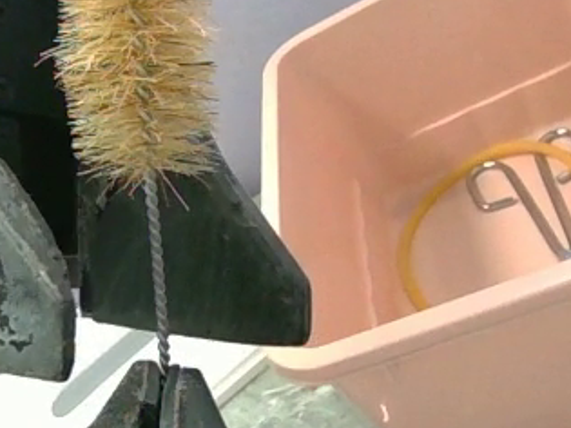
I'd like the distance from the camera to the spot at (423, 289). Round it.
53 centimeters
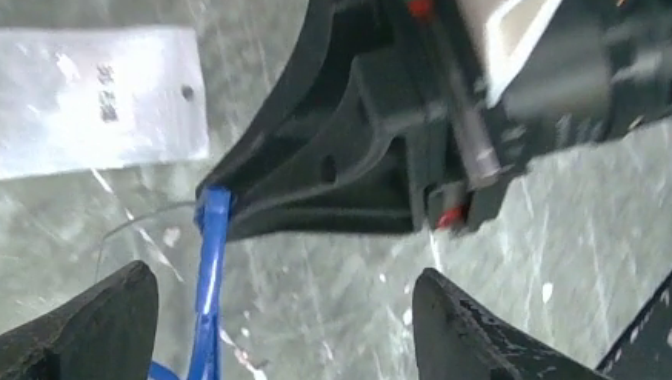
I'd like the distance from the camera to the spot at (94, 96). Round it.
28 centimeters
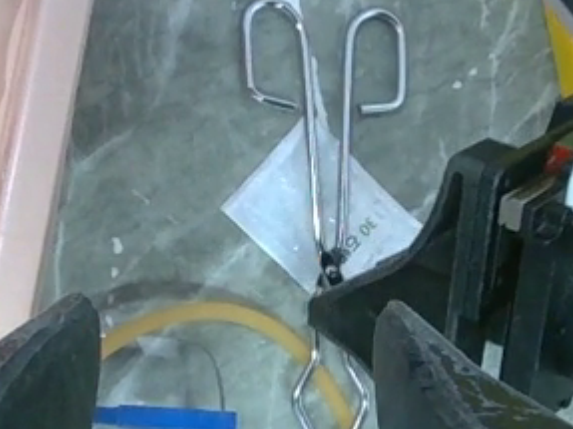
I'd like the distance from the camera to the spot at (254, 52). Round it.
37 centimeters
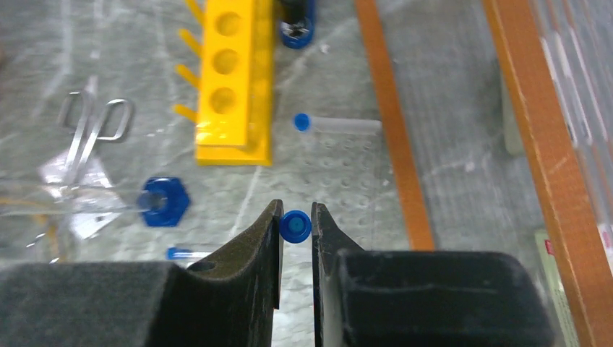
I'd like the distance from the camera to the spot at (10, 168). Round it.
34 centimeters
